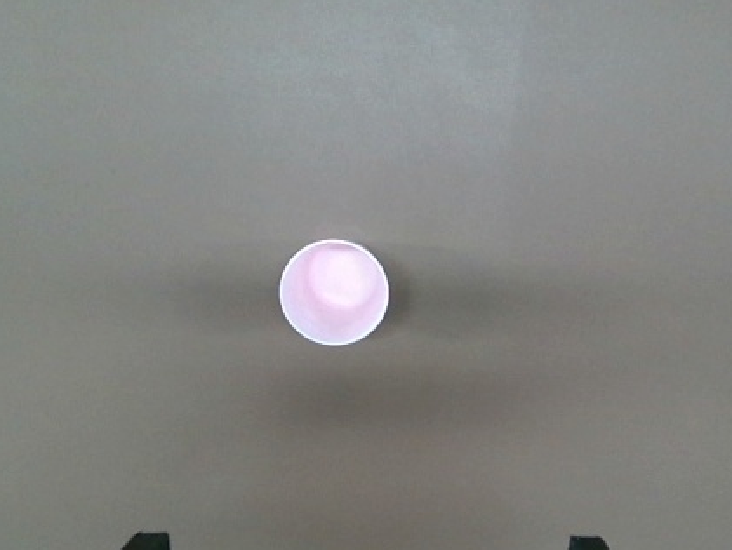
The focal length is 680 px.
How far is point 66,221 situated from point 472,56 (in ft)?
1.136

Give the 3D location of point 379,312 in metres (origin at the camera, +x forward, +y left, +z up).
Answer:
(0.496, -0.011, -0.028)

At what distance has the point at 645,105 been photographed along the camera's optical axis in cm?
51.9

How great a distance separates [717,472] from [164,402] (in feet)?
1.592

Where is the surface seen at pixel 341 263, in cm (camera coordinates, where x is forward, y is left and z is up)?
(54.7, 1.9, 0.9)

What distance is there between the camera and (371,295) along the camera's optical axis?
21.21 inches

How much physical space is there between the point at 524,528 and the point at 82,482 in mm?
389

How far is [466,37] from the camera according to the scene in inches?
20.39

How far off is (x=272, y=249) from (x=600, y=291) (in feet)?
0.892

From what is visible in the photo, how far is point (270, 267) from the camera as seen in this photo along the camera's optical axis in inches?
21.88

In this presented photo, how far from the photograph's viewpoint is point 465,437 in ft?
1.878

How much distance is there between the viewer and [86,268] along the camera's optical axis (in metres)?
0.563

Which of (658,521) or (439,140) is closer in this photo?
(439,140)

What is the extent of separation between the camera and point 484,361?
56.0cm

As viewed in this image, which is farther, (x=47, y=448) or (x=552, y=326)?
(x=47, y=448)

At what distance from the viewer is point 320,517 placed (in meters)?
0.591

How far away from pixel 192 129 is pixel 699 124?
401 millimetres

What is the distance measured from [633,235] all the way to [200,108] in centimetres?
35.9

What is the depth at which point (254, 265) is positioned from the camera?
55.6cm

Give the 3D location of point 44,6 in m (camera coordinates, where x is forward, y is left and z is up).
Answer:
(0.530, 0.241, 0.202)

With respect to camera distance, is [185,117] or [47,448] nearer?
[185,117]
